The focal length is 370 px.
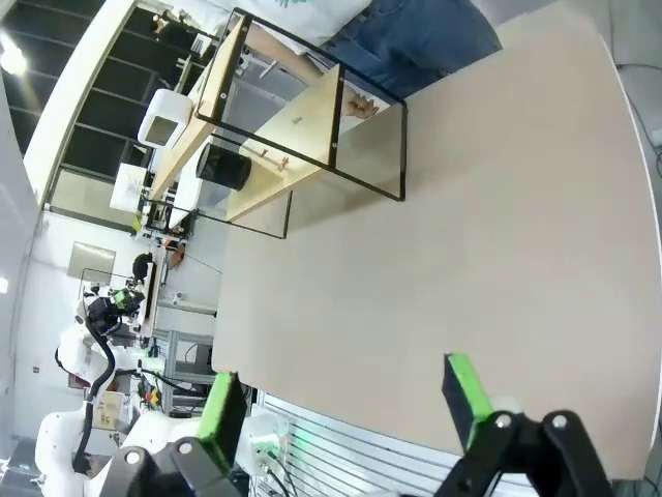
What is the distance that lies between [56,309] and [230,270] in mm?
5803

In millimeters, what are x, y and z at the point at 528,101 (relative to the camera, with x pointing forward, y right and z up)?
(451, 282, 219)

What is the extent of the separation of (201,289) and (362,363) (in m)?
4.045

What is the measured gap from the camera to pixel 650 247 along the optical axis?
293 millimetres

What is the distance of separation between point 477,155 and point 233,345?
854 millimetres

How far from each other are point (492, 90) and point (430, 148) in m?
0.145

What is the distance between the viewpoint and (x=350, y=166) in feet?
2.529

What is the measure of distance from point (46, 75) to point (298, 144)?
6.913m

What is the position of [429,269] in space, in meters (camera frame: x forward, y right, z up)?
(0.547, 0.148, -0.021)

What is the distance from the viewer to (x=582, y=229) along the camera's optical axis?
365mm

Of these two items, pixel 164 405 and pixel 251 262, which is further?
pixel 164 405

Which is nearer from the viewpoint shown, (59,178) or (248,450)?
(248,450)

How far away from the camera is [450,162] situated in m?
0.553

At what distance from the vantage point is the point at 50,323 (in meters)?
4.927

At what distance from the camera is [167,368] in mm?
2206

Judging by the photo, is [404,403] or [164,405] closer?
[404,403]

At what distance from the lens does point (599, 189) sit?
0.352m

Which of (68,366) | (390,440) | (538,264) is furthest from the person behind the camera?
(68,366)

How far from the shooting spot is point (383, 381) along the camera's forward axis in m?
0.571

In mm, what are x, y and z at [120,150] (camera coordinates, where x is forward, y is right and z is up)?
(5746, -3754, 1868)

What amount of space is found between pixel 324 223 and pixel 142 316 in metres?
2.011

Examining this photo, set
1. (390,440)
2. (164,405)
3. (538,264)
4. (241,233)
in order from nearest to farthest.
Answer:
(538,264), (390,440), (241,233), (164,405)

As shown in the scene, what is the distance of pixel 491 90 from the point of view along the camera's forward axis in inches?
19.92
